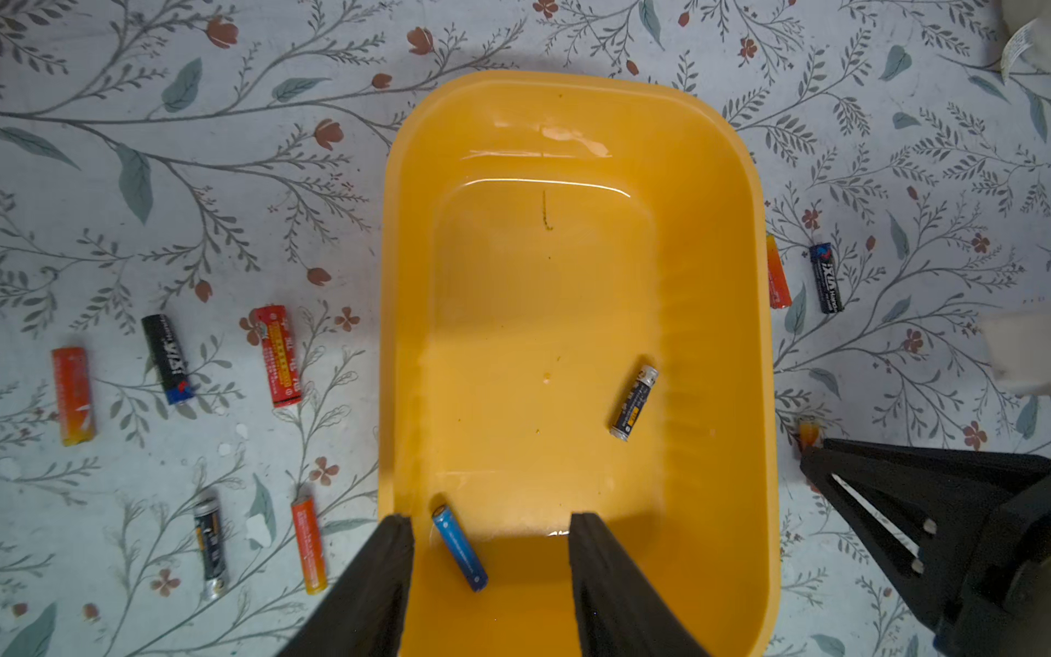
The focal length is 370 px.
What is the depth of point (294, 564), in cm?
19.1
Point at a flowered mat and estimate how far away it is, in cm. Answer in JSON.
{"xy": [170, 187], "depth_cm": 19.3}
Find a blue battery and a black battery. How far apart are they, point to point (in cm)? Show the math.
Blue battery: pixel (459, 549), depth ≈ 18.7 cm
Black battery: pixel (634, 403), depth ≈ 20.5 cm
Gap across the image ≈ 11.6 cm
Depth gap = 20.5 - 18.7 = 1.8 cm
Straight-line distance = sqrt(gap across the image^2 + depth gap^2) = sqrt(11.6^2 + 1.8^2) = 11.7 cm
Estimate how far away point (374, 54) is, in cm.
20.9
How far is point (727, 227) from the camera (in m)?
0.170
